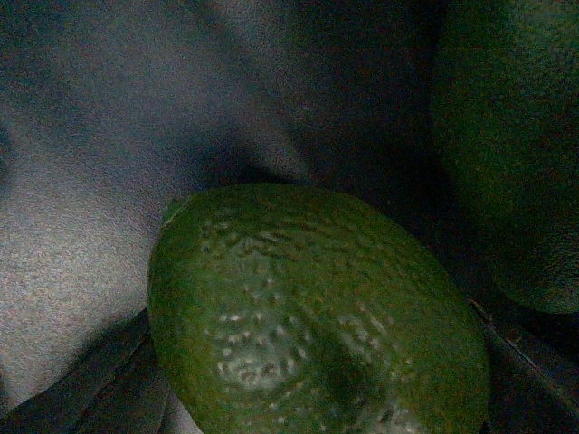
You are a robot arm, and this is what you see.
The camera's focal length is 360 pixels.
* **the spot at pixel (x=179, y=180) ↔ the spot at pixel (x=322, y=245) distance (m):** 0.057
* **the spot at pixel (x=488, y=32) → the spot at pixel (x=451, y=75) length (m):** 0.012
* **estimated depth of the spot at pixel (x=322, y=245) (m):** 0.064
